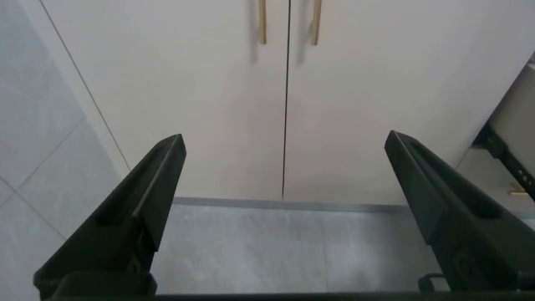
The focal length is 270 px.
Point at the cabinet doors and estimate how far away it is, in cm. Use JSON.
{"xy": [377, 99], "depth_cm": 51.0}
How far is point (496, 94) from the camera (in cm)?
48.5
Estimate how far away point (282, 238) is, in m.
0.77
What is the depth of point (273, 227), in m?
0.80
